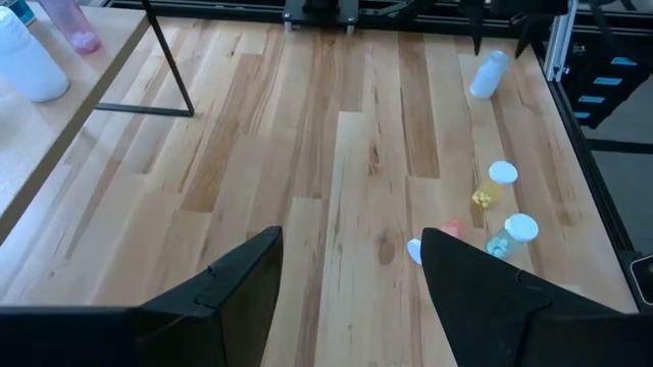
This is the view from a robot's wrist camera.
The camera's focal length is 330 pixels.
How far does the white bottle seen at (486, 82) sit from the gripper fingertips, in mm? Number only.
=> 443
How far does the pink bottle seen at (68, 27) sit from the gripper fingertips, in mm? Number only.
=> 330
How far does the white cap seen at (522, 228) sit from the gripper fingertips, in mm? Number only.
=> 259
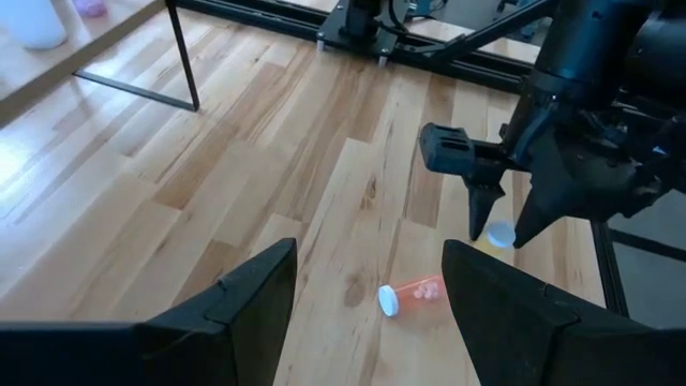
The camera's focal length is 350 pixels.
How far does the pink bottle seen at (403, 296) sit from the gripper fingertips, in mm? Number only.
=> 243
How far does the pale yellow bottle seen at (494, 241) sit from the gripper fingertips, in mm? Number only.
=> 242
